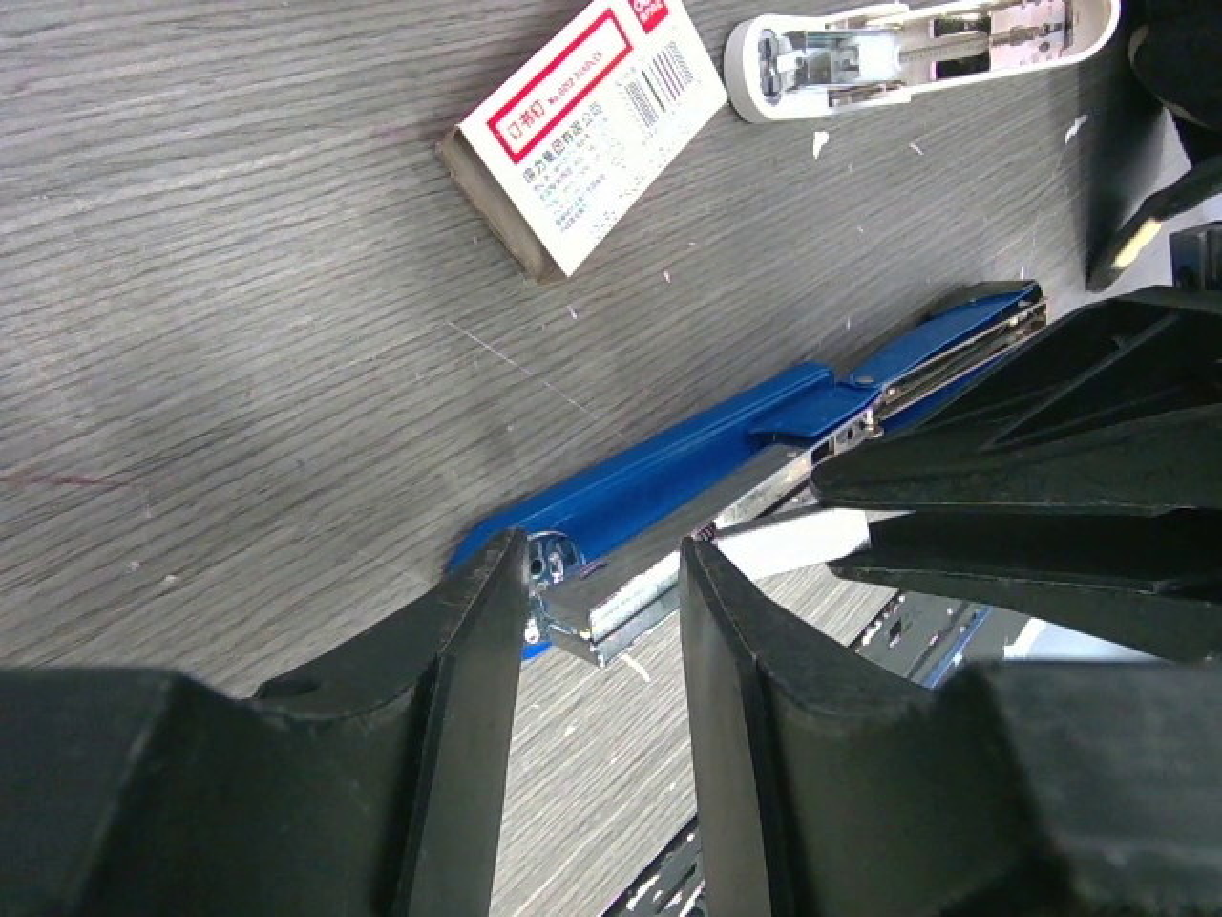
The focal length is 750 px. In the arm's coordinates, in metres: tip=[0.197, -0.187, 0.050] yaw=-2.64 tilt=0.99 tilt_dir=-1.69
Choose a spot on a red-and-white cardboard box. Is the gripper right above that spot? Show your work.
Red-and-white cardboard box: pixel (569, 142)
Where the gripper would land: (491, 514)
Error right in the picture ≈ 0.008 m
Error up in the picture ≈ 0.083 m
Picture right, in the arm's axes = (cos(yaw), sin(yaw)) = (cos(-2.64), sin(-2.64)) = (-0.877, -0.481)
Picture up, in the arm's axes = (-sin(yaw), cos(yaw)) = (0.481, -0.877)
Move = error right × picture right + error up × picture up = 0.008 × (-0.877, -0.481) + 0.083 × (0.481, -0.877) = (0.033, -0.077) m
Goal = tip + move = (0.197, -0.187) + (0.033, -0.077) = (0.230, -0.264) m
Distance to move = √(0.033² + (-0.077)²) = 0.084 m
Lined up (within 0.02 m)? 0.084 ≥ 0.02, so no
